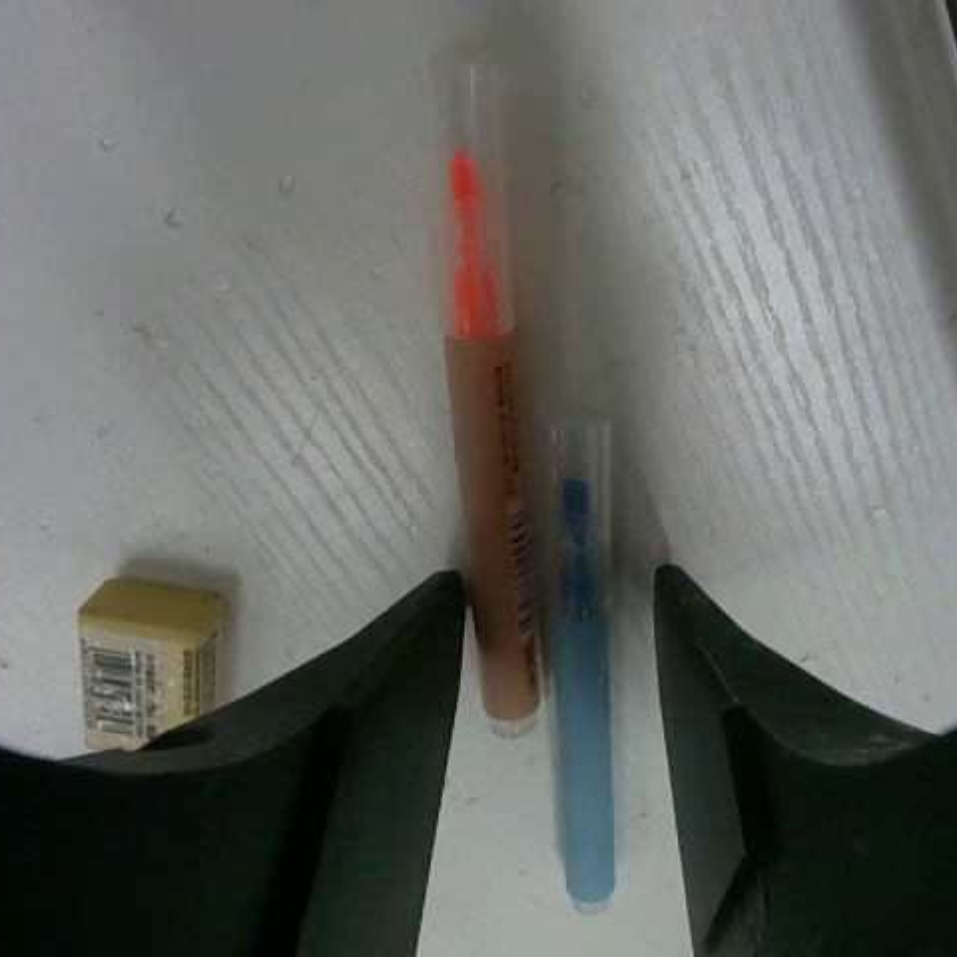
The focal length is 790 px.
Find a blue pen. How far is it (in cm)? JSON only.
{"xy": [579, 439], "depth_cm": 13.9}
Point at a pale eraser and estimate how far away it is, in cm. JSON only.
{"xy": [150, 637], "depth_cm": 14.1}
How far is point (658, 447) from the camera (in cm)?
14.0
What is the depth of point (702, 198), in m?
0.12
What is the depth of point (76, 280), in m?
0.13
